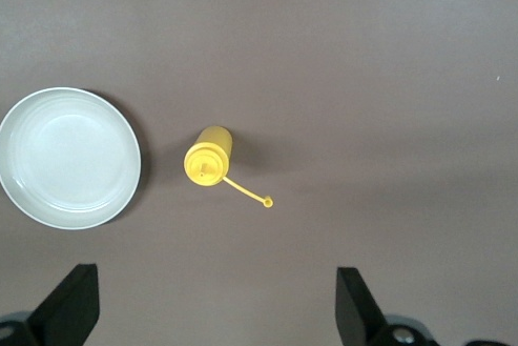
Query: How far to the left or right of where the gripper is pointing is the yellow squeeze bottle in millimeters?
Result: 27 millimetres left, more or less.
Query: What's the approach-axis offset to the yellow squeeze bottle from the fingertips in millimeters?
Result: Looks like 262 millimetres.
